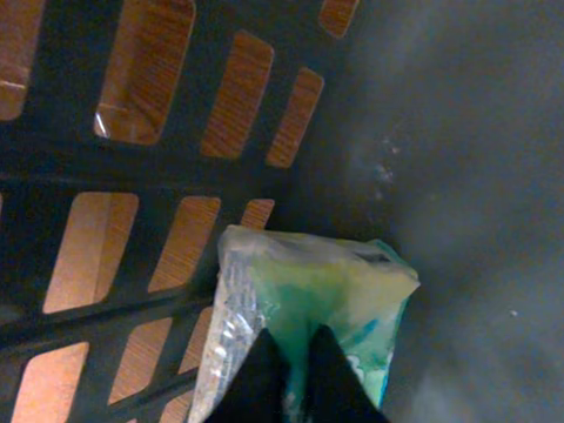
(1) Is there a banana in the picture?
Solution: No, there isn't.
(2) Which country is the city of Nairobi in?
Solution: Kenya
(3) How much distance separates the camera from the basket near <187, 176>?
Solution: 9.0 centimeters
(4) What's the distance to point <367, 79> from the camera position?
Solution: 11.0 centimeters
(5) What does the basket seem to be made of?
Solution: Dark plastic
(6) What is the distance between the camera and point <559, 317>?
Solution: 9.1 centimeters
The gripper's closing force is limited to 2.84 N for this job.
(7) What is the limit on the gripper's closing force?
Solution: The closing force is limited to 2.84 N.
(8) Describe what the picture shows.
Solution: A shiny green and silver packet sits inside a dark slotted basket, with dark gripper tips blurred at the bottom of the view.
